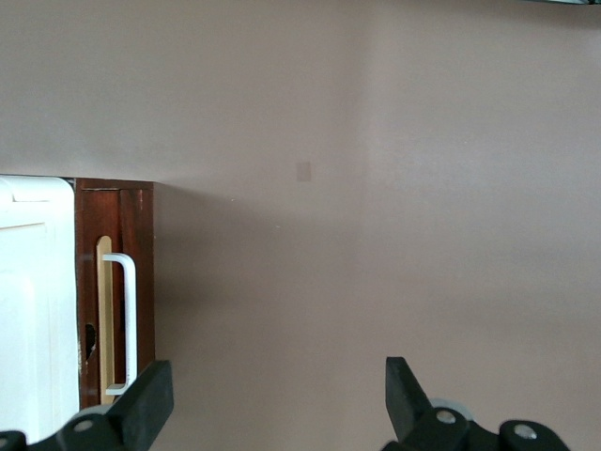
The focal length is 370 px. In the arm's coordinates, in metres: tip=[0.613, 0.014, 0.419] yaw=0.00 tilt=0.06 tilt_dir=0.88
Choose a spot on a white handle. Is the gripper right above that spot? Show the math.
White handle: at (132, 319)
Spot straight below the gripper: (283, 233)
Offset right in the picture ≈ -0.176 m
Offset up in the picture ≈ -0.079 m
Picture right, in the arm's axes = (cos(yaw), sin(yaw)) = (cos(0.00), sin(0.00)) = (1.000, 0.000)
Picture up, in the arm's axes = (-sin(yaw), cos(yaw)) = (0.000, 1.000)
Move = offset right × picture right + offset up × picture up = -0.176 × (1.000, 0.000) + (-0.079) × (0.000, 1.000) = (-0.176, -0.079) m
Target = tip + move = (0.613, 0.014) + (-0.176, -0.079) = (0.437, -0.065) m
Length of the move = √((-0.176)² + (-0.079)²) = 0.193 m
Lined up (within 0.02 m)? 0.193 ≥ 0.02, so no
